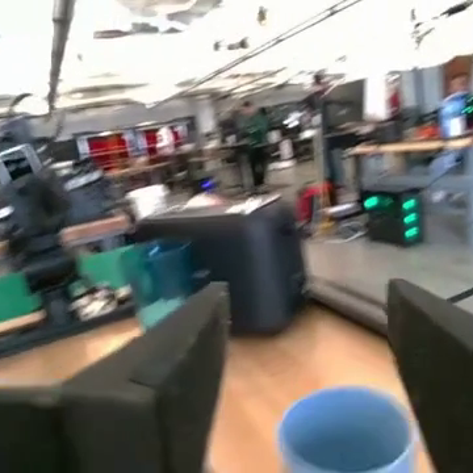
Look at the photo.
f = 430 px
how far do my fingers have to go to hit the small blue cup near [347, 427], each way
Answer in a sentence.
Relative to the gripper's fingertips, the small blue cup near [347, 427] is positioned 5 cm to the right, 16 cm down and 12 cm forward.

